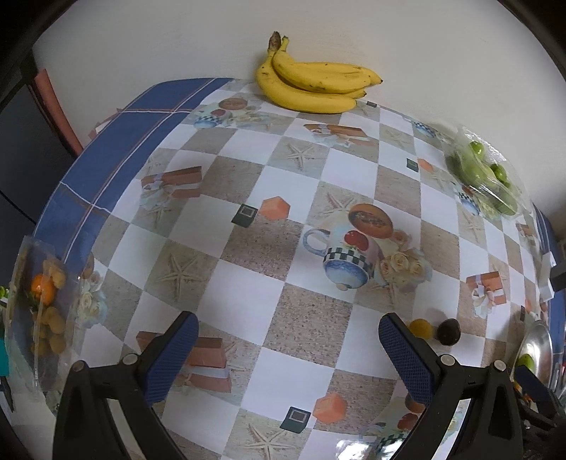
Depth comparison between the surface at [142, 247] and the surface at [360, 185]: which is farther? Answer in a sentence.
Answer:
The surface at [360, 185], it's more distant.
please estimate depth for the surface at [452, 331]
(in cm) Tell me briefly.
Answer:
Approximately 15.7 centimetres.
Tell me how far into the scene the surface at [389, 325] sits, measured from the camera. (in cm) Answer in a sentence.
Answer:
I'd estimate 9.7 centimetres.
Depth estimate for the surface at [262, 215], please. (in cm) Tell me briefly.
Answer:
About 22.0 centimetres.
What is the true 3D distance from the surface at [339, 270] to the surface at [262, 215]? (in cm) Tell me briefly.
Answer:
~9.4 centimetres
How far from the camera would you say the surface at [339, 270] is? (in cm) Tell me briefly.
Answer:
About 20.1 centimetres.
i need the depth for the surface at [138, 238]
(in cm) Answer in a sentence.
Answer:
It's 20.6 centimetres away.
